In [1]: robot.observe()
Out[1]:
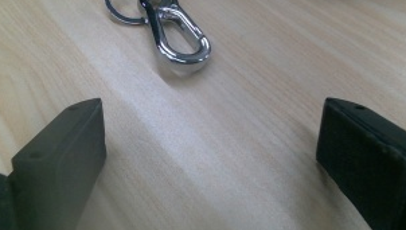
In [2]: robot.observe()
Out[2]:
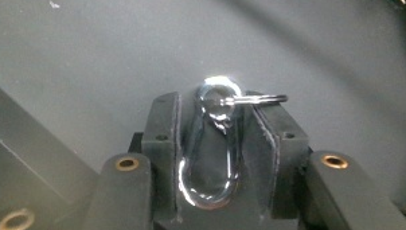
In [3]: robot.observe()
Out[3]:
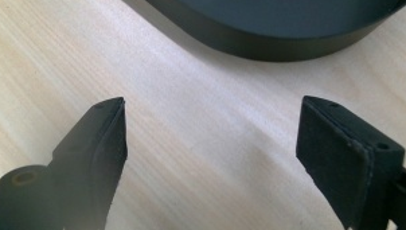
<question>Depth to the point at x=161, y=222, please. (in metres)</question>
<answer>0.135 metres</answer>
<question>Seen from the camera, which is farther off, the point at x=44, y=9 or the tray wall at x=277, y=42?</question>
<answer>the point at x=44, y=9</answer>
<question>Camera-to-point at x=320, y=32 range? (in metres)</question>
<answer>0.149 metres</answer>
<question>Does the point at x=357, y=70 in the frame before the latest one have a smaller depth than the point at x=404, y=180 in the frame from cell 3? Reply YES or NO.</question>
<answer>NO</answer>
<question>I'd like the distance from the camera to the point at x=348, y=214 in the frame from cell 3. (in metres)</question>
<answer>0.077 metres</answer>
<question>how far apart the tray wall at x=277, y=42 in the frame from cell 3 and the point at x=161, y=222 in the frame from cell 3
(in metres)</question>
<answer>0.095 metres</answer>
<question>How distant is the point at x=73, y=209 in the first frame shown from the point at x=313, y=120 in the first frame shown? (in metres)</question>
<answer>0.087 metres</answer>
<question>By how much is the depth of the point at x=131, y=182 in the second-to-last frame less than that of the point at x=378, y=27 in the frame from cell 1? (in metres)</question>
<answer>0.071 metres</answer>
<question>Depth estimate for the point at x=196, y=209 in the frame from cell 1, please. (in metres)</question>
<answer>0.097 metres</answer>
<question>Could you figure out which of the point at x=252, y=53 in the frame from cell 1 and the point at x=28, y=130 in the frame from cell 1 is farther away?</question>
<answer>the point at x=252, y=53 in the frame from cell 1</answer>
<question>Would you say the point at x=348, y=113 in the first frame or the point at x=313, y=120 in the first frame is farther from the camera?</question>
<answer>the point at x=313, y=120 in the first frame</answer>
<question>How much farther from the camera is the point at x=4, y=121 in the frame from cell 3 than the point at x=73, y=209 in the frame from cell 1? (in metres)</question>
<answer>0.076 metres</answer>
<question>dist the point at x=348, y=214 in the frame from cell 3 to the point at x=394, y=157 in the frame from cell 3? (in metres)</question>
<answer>0.019 metres</answer>
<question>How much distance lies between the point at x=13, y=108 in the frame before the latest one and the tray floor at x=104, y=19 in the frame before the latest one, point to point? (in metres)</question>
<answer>0.051 metres</answer>
